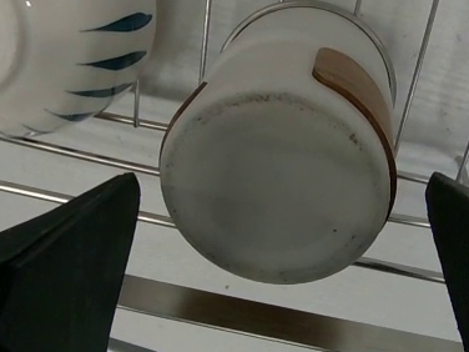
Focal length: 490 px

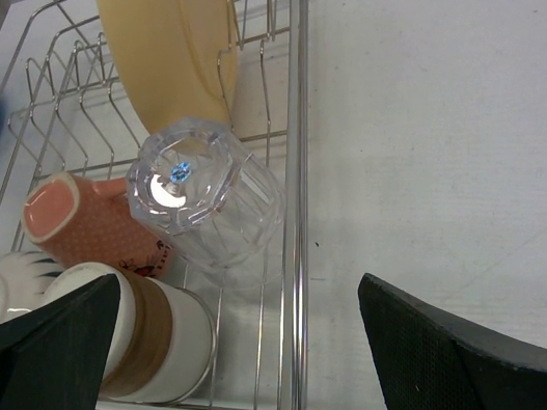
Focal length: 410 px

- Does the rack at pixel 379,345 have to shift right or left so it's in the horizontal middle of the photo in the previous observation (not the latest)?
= left
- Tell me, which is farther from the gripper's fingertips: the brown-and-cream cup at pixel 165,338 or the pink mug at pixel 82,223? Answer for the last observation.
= pink mug
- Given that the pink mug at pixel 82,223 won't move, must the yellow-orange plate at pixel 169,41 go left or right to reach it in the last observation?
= left
